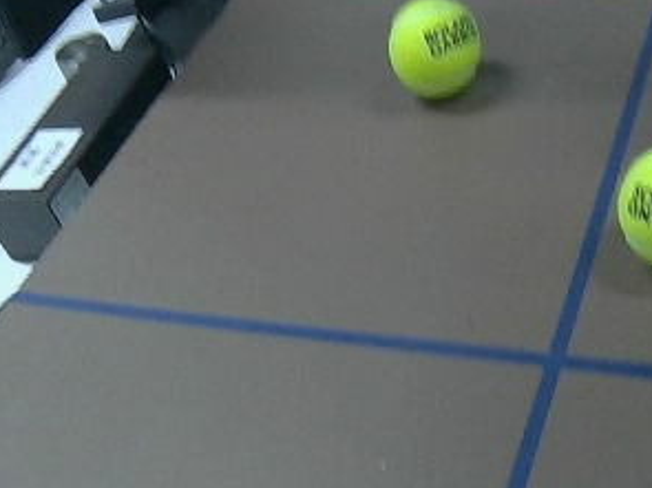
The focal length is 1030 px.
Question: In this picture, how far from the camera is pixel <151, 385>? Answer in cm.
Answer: About 64.0 centimetres from the camera.

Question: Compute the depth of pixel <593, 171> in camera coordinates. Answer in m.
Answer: 0.673 metres.

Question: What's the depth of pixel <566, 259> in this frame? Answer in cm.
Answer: Roughly 62.0 centimetres.

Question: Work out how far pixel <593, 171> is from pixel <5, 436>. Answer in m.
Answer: Somewhere around 0.410 metres.

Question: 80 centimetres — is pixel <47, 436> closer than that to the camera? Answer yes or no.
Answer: yes

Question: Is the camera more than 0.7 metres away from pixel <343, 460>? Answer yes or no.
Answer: no

